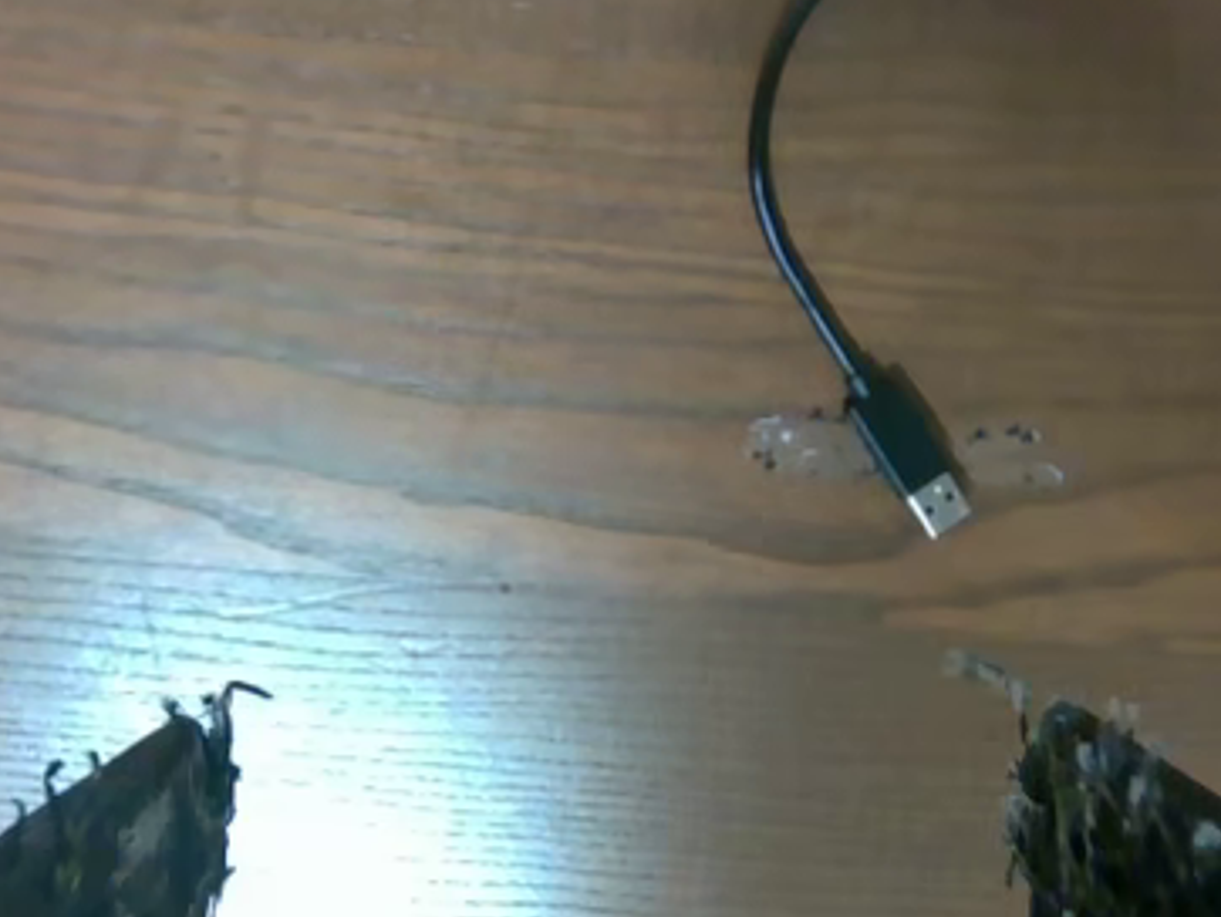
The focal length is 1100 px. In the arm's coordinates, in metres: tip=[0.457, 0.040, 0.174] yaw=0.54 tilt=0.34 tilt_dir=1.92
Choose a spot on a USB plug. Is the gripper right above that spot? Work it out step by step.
USB plug: pixel (888, 412)
Going straight down, the gripper lands at: (543, 499)
Offset right in the image ≈ 0.085 m
Offset up in the image ≈ 0.023 m
Image right, in the arm's axes = (cos(yaw), sin(yaw)) = (cos(0.54), sin(0.54)) = (0.858, 0.514)
Image up, in the arm's axes = (-sin(yaw), cos(yaw)) = (-0.514, 0.858)
Move = offset right · image right + offset up · image up = 0.085 · (0.858, 0.514) + 0.023 · (-0.514, 0.858) = (0.061, 0.063) m
Target = tip + move = (0.457, 0.040) + (0.061, 0.063) = (0.518, 0.103) m
Length of the move = √(0.061² + 0.063²) = 0.088 m
Lined up (within 0.02 m)? 0.088 ≥ 0.02, so no
